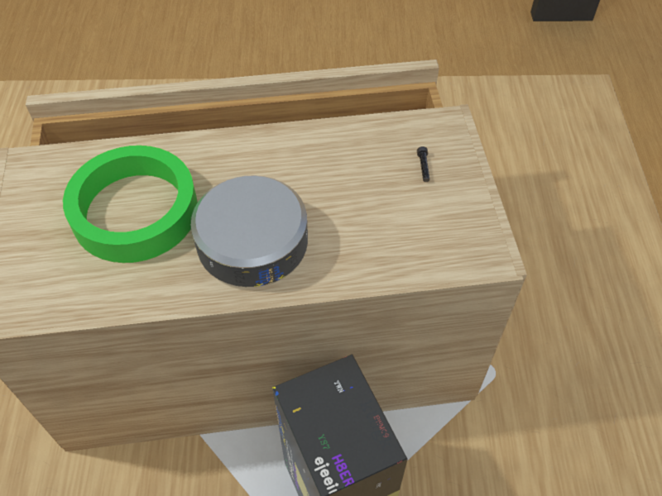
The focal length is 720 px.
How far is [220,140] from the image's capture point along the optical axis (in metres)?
0.614

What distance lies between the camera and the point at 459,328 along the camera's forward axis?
1.911ft

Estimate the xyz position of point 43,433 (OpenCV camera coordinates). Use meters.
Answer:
(-0.279, 0.180, 0.693)

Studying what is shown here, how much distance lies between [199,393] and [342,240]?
0.624 ft

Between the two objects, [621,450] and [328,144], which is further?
[621,450]

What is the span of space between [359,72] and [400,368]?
0.914 ft

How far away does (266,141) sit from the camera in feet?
2.010

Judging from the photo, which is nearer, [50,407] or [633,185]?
[50,407]

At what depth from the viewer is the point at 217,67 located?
2.404 meters

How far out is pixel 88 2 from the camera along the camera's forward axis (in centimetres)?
261.0

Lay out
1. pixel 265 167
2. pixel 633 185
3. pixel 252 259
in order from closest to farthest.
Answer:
pixel 252 259, pixel 265 167, pixel 633 185

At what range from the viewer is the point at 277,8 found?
8.485 ft

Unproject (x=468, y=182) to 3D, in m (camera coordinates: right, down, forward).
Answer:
(0.113, -0.054, 0.586)

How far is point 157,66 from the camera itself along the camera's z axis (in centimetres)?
240.6

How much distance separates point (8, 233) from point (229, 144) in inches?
7.46

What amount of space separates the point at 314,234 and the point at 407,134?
13.3cm

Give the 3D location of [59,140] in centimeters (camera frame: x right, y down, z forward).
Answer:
(-25.9, -10.3, 68.3)

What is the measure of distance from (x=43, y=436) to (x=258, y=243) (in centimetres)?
34.6

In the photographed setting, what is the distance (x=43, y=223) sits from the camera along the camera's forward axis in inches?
22.13

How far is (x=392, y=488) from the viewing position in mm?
551

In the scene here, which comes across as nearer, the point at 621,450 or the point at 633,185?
the point at 621,450

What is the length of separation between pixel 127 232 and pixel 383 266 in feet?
0.629

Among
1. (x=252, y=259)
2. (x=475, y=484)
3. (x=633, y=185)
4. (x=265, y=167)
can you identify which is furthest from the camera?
(x=633, y=185)
